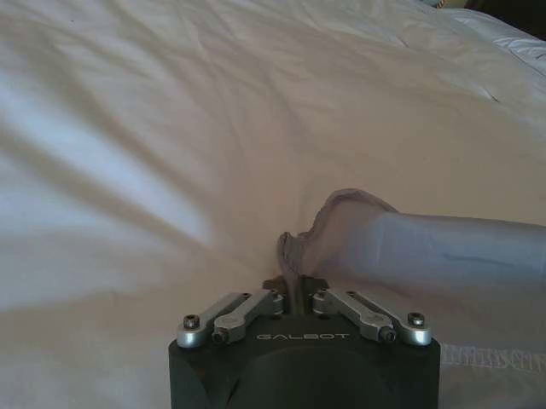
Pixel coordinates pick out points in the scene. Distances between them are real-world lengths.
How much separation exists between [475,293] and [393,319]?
0.499 feet

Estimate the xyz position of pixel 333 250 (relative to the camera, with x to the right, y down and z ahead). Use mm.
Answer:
(41, 29, 234)

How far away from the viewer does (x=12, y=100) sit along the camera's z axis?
22.5cm

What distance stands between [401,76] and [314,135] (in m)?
0.364

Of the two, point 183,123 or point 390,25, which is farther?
point 390,25

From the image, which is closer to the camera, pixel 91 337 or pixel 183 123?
pixel 91 337

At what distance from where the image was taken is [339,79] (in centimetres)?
47.3

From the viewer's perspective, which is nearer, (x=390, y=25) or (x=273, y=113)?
(x=273, y=113)

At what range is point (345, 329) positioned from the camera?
0.128 metres

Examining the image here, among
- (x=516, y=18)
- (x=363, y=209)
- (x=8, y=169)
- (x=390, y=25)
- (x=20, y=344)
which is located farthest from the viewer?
(x=516, y=18)

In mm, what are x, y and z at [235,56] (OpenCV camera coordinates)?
(-49, -187, 411)

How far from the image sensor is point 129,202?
0.679 ft

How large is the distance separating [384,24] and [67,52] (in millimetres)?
940

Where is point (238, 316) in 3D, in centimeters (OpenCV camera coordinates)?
(-1.4, 4.1, 12.7)

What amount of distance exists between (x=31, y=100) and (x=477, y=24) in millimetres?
1695

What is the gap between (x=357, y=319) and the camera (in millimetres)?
127

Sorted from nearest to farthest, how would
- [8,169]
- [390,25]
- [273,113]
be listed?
[8,169] < [273,113] < [390,25]

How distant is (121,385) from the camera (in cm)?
14.1

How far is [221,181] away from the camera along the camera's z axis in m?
0.245

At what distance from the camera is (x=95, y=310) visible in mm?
158

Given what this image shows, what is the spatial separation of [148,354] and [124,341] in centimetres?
1.2

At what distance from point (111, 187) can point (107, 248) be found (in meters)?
0.045

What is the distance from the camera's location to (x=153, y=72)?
31.3 centimetres
